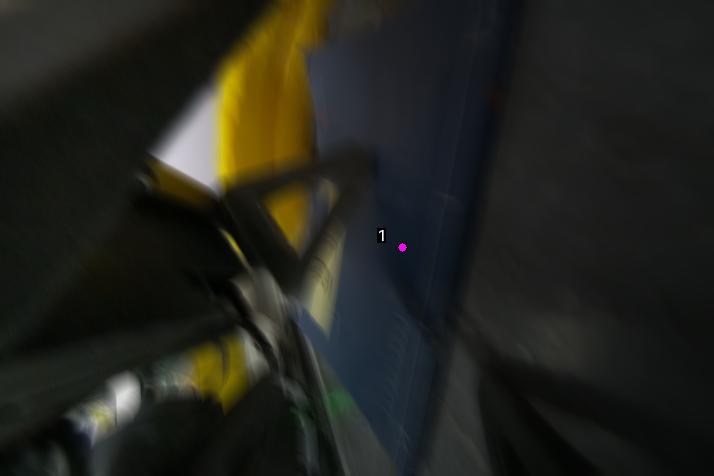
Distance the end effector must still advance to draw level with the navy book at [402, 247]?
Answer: 1.7 in
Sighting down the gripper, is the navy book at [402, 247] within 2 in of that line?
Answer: yep
